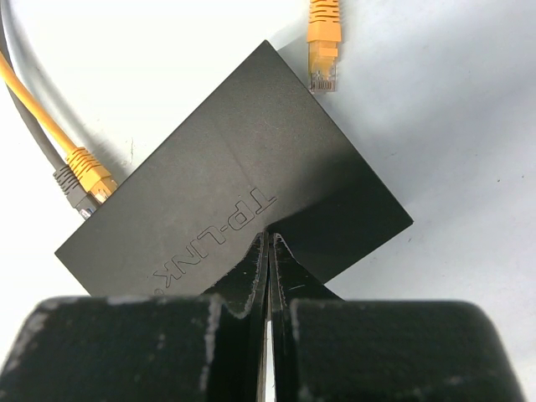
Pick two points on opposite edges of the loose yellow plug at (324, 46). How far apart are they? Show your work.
Actual size ≈ 1.4 cm
Edge pixels: (308, 46), (339, 46)
Size in pixels = 339 - 308 = 31 px
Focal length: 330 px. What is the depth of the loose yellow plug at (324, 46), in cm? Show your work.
Distance = focal length * actual size / size in pixels = 330 * 1.4 / 31 = 14.9 cm
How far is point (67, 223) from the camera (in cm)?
19.8
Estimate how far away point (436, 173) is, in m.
0.153
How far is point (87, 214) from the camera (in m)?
0.173
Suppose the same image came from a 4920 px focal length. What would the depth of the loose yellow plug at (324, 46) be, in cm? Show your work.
Distance = focal length * actual size / size in pixels = 4920 * 1.4 / 31 = 222.2 cm
